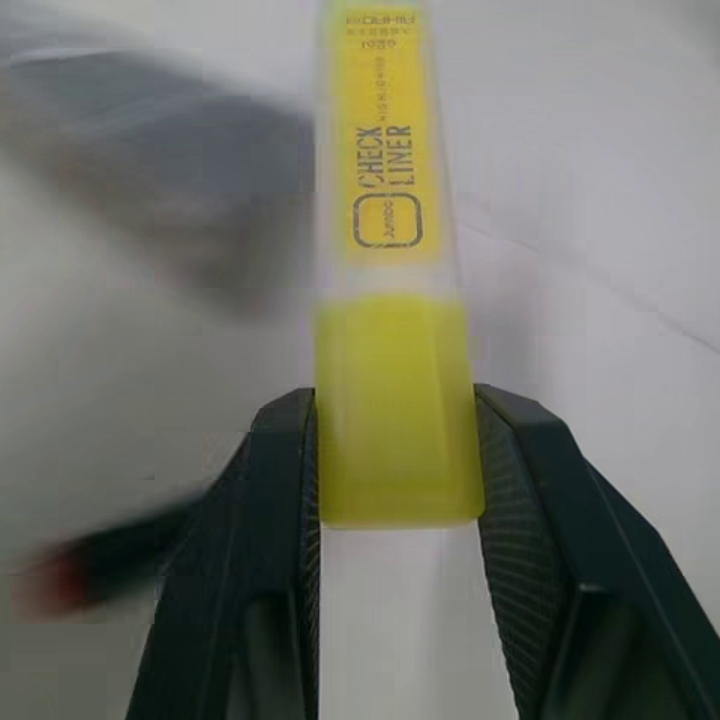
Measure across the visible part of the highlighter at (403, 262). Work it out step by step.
Real size ≈ 2.3 cm
Edge pixels: (318, 265), (454, 261)
Size in pixels = √((454 - 318)² + (265 - 261)²) = 136 px
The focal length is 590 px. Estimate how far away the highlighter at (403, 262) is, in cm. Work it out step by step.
Depth = focal length × real size / size in pixels = 590 × 2.3 / 136 = 10.0 cm
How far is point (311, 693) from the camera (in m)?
0.065
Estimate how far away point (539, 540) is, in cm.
6.4
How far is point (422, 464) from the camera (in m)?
0.085
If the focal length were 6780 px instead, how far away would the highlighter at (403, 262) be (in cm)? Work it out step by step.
Depth = focal length × real size / size in pixels = 6780 × 2.3 / 136 = 114.7 cm
